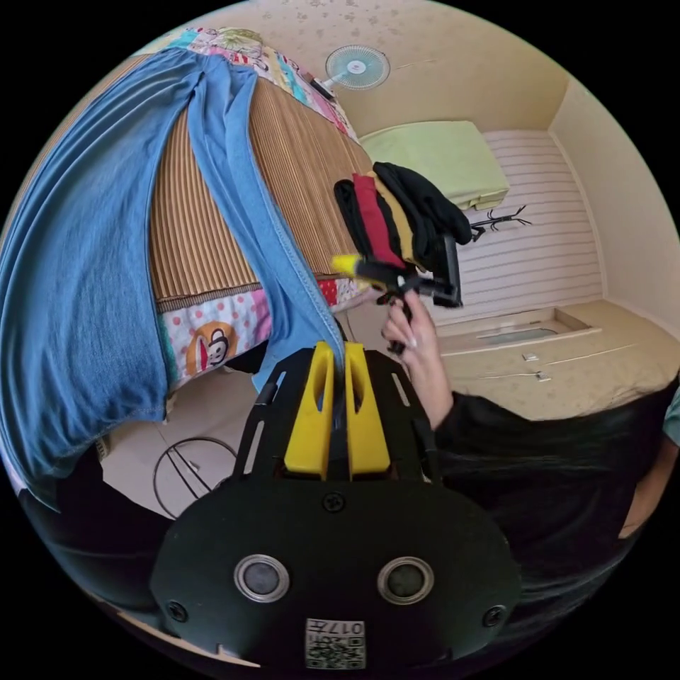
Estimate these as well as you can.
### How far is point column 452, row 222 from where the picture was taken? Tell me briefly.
From the lens, point column 452, row 222 is about 18.6in away.

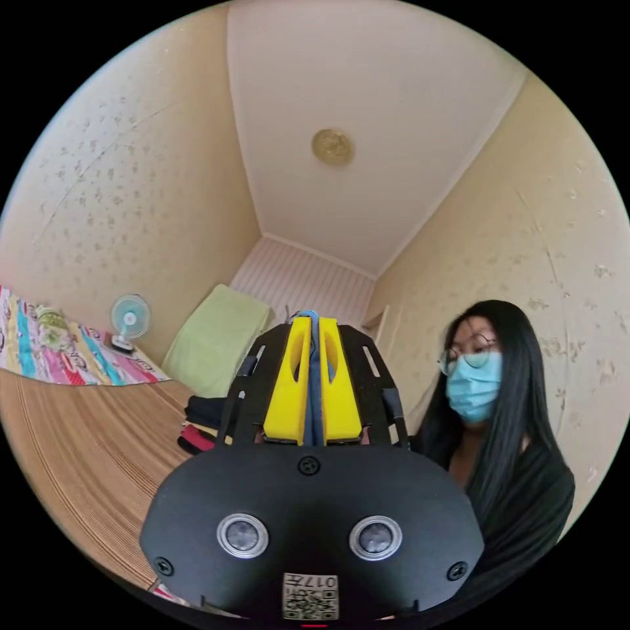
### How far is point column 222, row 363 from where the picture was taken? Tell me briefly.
From the lens, point column 222, row 363 is about 80.5in away.

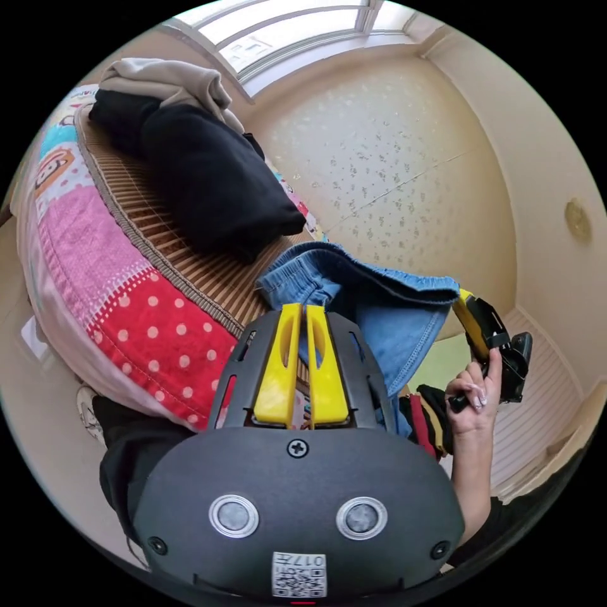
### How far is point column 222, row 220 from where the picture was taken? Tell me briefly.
From the lens, point column 222, row 220 is about 6.0in away.

